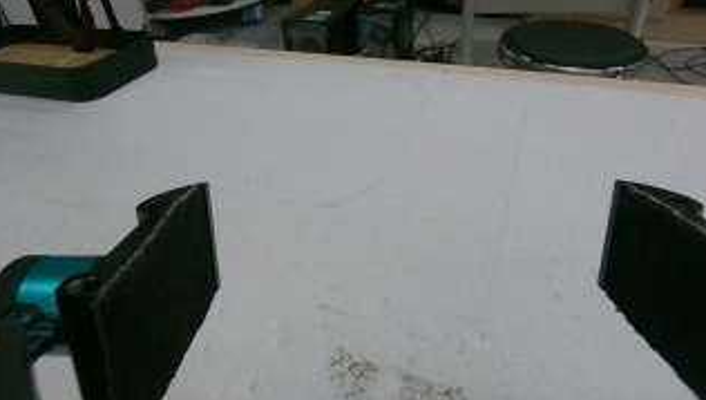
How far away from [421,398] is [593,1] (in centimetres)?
194.7

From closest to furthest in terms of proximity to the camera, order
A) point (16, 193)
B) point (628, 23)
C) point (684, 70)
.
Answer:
1. point (16, 193)
2. point (628, 23)
3. point (684, 70)

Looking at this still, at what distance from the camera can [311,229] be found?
9.82 inches

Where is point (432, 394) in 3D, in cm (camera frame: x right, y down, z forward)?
(2.8, 6.8, 17.1)

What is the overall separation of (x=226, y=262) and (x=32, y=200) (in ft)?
0.477

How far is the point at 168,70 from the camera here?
45.5cm

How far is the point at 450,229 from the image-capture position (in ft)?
0.795

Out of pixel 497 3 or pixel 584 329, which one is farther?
pixel 497 3

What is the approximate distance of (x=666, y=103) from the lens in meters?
0.338

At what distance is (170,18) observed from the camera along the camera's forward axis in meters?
2.904

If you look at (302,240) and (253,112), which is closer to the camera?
(302,240)

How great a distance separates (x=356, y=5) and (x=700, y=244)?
6.148 ft

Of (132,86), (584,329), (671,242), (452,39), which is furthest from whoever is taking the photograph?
(452,39)

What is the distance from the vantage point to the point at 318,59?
457 millimetres

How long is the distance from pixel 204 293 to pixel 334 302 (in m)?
0.115

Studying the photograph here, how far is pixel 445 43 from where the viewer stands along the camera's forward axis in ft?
7.752

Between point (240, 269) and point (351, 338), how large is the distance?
0.220 ft

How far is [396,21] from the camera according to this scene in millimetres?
1764

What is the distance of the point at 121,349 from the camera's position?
0.068 metres

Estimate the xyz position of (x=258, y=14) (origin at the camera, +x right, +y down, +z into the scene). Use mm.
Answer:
(-605, -1183, 3068)

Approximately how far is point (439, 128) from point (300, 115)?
0.336ft

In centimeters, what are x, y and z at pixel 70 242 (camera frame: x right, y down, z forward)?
(-14.7, 2.2, 25.4)

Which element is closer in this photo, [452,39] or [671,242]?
[671,242]
